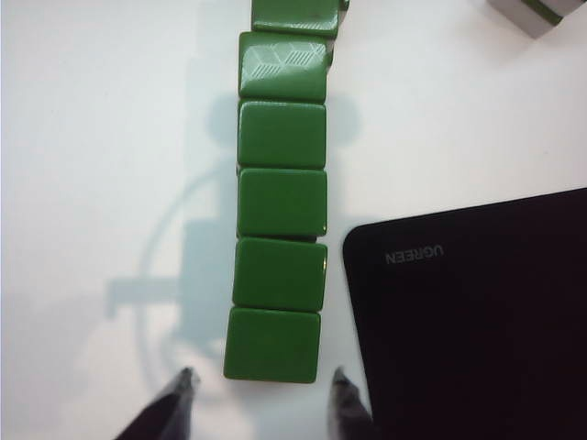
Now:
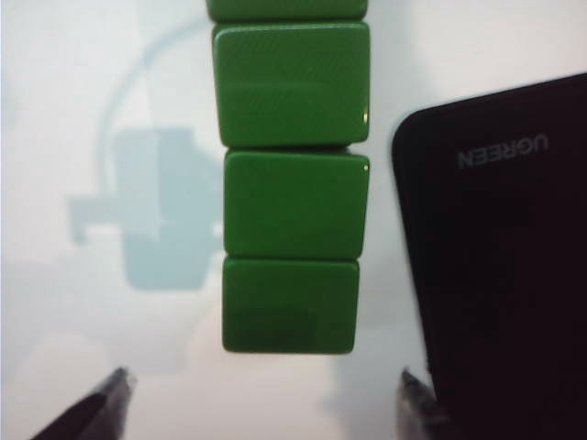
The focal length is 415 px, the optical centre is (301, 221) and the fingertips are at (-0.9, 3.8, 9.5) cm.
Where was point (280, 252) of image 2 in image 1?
[269, 304]
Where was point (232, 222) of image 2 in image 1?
[240, 283]
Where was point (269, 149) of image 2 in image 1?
[267, 237]
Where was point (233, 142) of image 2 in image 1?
[245, 230]
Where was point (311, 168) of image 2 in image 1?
[292, 249]
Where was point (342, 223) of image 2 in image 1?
[310, 286]
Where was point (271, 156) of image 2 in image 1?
[268, 241]
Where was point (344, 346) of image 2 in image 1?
[309, 378]
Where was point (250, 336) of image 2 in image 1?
[245, 366]
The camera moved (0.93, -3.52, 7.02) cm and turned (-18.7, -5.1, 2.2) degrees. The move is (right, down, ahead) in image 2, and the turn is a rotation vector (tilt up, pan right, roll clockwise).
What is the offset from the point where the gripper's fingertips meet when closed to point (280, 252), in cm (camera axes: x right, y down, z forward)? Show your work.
Match in image 1: (269, 304)
Lens distortion: small
Without the rotation = (269, 304) rotated by (18.7, 5.1, -2.2) degrees = (307, 168)
Disparity in y = 168 - 252 = -84 px
Pixels from centre = 168 - 221 = -53 px
Depth = (focal length × move down - pixels from centre × move ahead) / disparity = (415 × (-3.52) - (-53) × 7.02) / (-84) = (-1460.8 - (-372.06)) / (-84) = -1088.74 / (-84) = 13.0 cm
Right of the camera = (x - centre x) × depth / focal length = (280 - 301) × 13.0 / 415 = -0.7 cm
Down from the camera = (y - centre y) × depth / focal length = (252 - 221) × 13.0 / 415 = 1.0 cm
From the fingertips = (right, down, depth) - fingertips = (-0.7, 1.0, 13.0) - (-0.9, 3.8, 9.5) = (0.2, -2.8, 3.5) cm
Is that point where the fingertips would close? no
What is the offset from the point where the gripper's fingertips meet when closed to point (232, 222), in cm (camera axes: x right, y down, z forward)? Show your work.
Match in image 1: (240, 283)
Lens distortion: small
Without the rotation = (240, 283) rotated by (18.7, 5.1, -2.2) degrees = (277, 148)
Disparity in y = 148 - 222 = -74 px
Pixels from centre = 148 - 221 = -73 px
Depth = (focal length × move down - pixels from centre × move ahead) / disparity = (415 × (-3.52) - (-73) × 7.02) / (-74) = (-1460.8 - (-512.46)) / (-74) = -948.34 / (-74) = 12.8 cm
Right of the camera = (x - centre x) × depth / focal length = (232 - 301) × 12.8 / 415 = -2.1 cm
Down from the camera = (y - centre y) × depth / focal length = (222 - 221) × 12.8 / 415 = 0.0 cm
From the fingertips = (right, down, depth) - fingertips = (-2.1, 0.0, 12.8) - (-0.9, 3.8, 9.5) = (-1.2, -3.8, 3.3) cm
Is that point where the fingertips would close? no
